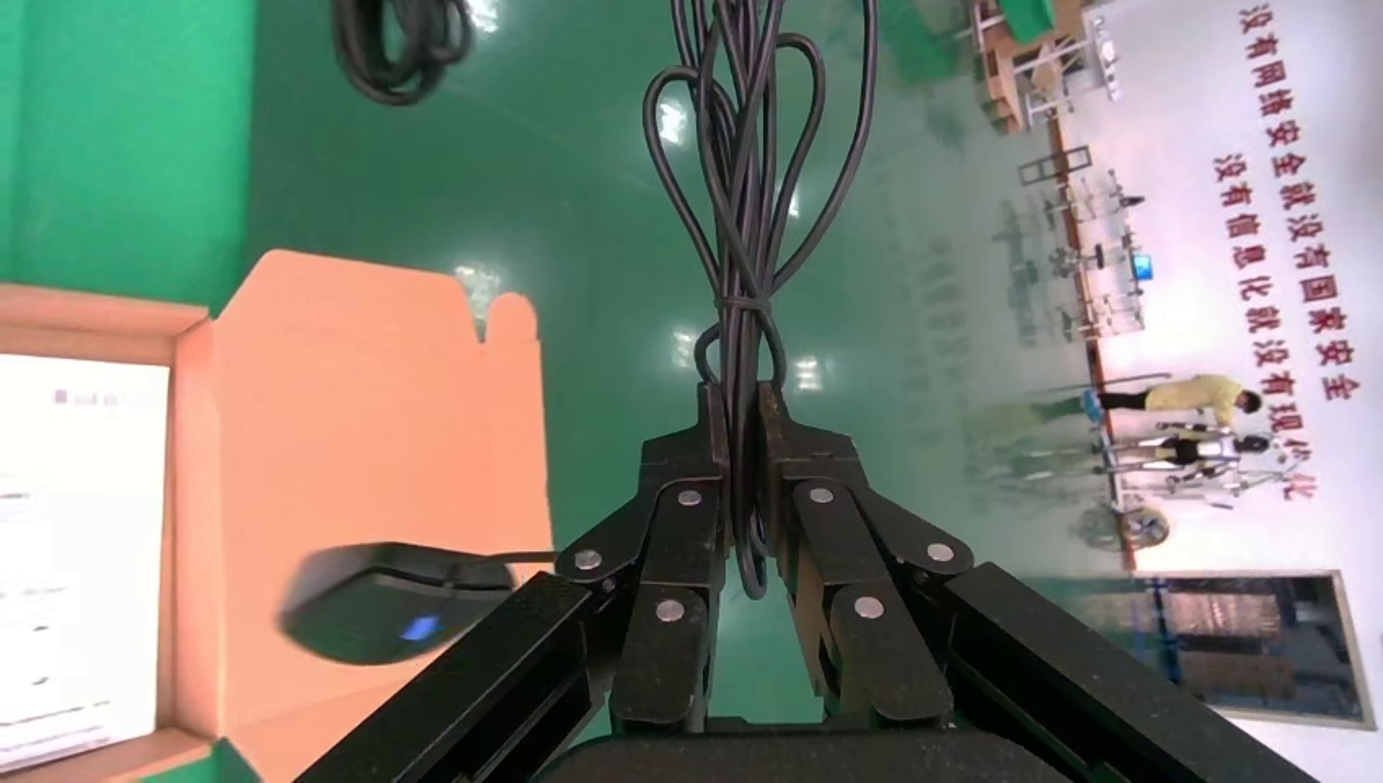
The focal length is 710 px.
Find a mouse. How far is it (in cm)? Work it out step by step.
Location: (384, 604)
Edges: (416, 545), (416, 656)
Apparent size = 656 − 545 = 111 px
True size ≈ 7.2 cm
Depth = focal length × true size ÷ apparent size = 710 × 7.2 ÷ 111 = 46.1 cm
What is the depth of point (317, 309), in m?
0.451
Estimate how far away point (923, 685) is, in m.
0.076
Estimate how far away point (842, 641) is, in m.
0.083
